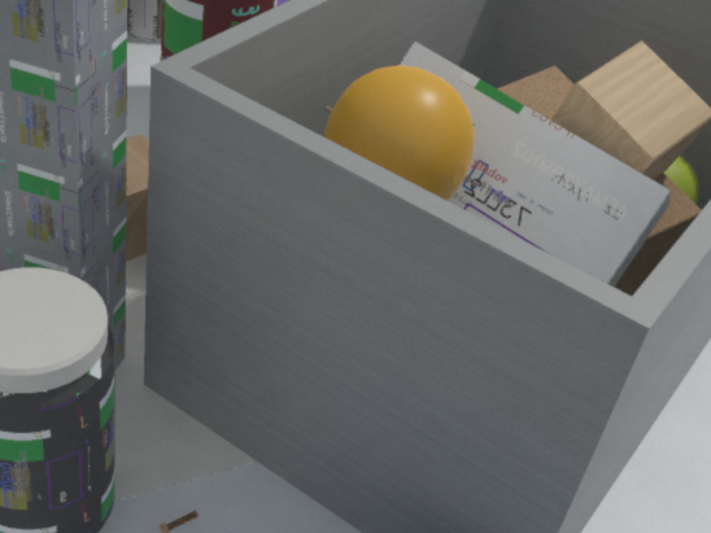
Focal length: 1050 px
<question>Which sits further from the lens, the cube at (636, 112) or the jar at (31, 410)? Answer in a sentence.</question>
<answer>Checking the jar at (31, 410) against the cube at (636, 112), the farther from the camera turns out to be the cube.</answer>
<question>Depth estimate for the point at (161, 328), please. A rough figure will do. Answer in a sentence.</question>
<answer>From where the picture was taken, the point at (161, 328) is about 24 in away.</answer>
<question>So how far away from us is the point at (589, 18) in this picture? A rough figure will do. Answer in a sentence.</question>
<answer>Seen from the camera, the point at (589, 18) lies at a depth of 30 in.</answer>
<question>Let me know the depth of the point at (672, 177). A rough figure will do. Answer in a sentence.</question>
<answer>The distance from the camera to the point at (672, 177) is 28 in.</answer>
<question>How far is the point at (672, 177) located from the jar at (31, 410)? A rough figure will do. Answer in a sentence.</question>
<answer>The segment joining the point at (672, 177) and the jar at (31, 410) has a length of 18 in.</answer>
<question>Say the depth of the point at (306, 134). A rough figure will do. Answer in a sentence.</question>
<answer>The image puts the point at (306, 134) at a depth of 19 in.</answer>
